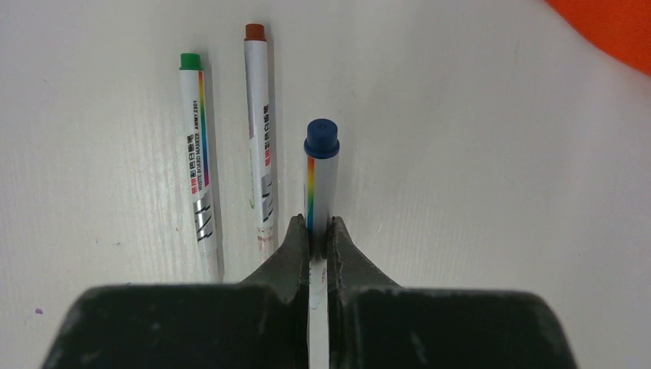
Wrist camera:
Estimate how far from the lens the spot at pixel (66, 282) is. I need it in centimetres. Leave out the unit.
18.6
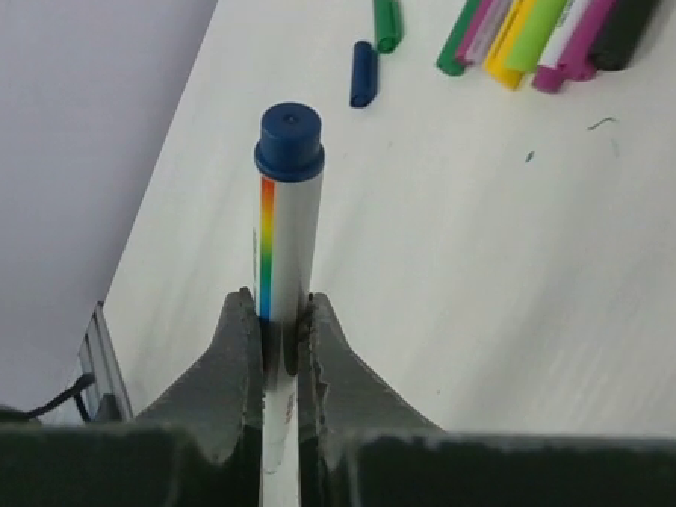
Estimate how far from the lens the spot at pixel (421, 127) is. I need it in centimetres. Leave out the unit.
31.0
